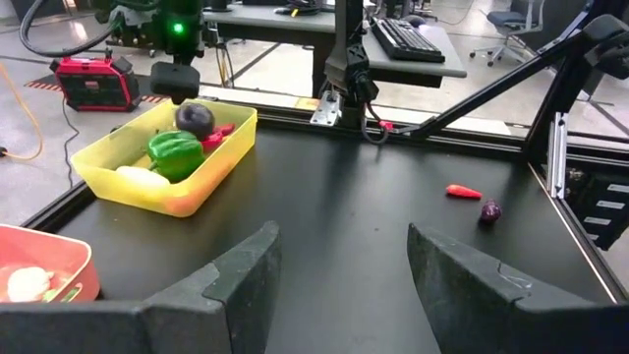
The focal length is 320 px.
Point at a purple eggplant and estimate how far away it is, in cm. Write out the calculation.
Pixel: (196, 118)
Edges: (176, 109), (213, 129)
Size in the image = √((213 − 176)² + (129 − 109)²) = 42 px
Actual size ≈ 7.0 cm
Depth = focal length × actual size ÷ size in the image = 320 × 7.0 ÷ 42 = 53.3 cm
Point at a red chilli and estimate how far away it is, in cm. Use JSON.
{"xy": [462, 192], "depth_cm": 51.0}
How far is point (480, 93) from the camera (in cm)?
56.9
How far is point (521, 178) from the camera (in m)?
0.565
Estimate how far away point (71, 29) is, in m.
4.236
